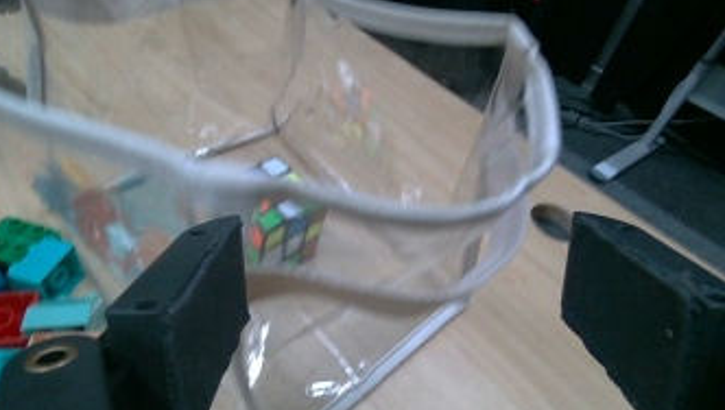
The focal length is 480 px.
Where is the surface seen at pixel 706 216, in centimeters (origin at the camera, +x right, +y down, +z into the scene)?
(118.0, 4.1, 161.1)

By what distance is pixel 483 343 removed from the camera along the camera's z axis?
330mm

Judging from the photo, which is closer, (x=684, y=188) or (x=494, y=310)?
(x=494, y=310)

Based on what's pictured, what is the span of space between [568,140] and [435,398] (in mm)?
1727

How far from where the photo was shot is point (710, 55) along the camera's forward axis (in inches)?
61.63

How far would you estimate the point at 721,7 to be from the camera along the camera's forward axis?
1.63 metres

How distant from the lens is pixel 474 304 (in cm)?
35.4

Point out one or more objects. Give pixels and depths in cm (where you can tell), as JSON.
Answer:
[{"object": "pouch", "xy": [341, 177], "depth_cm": 42.7}, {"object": "cube", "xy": [280, 221]}]

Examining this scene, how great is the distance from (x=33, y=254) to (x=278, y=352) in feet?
0.51

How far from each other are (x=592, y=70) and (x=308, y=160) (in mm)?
2104

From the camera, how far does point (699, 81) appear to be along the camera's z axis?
64.40 inches

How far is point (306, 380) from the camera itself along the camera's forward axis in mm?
288

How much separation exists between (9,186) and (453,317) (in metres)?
0.34

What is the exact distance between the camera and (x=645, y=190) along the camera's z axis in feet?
5.45

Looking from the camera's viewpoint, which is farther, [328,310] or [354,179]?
[354,179]

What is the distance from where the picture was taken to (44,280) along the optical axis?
0.28 meters

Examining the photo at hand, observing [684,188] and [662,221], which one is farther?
[684,188]

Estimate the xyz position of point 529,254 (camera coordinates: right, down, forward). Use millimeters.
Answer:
(142, 42, 403)
